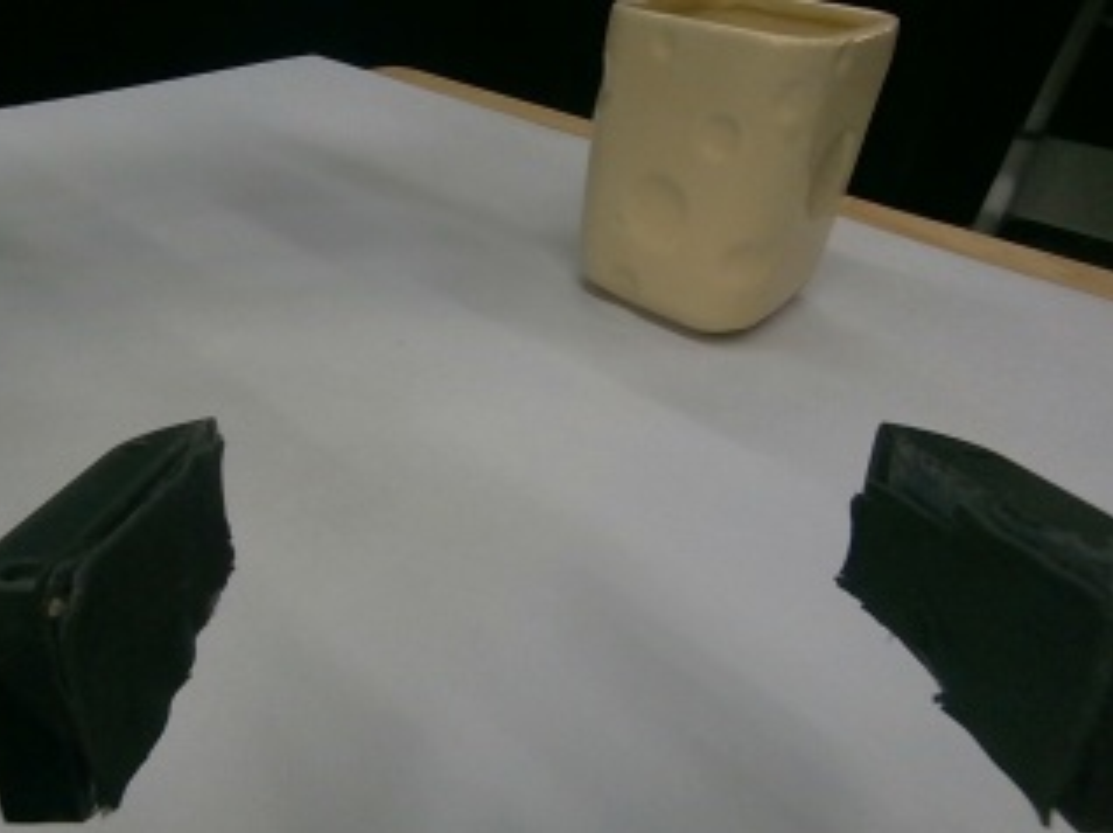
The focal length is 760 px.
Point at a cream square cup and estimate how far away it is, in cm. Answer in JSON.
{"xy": [743, 78], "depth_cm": 24.3}
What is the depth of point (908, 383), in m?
0.284
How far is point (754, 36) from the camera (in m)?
0.236
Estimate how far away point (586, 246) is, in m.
0.317
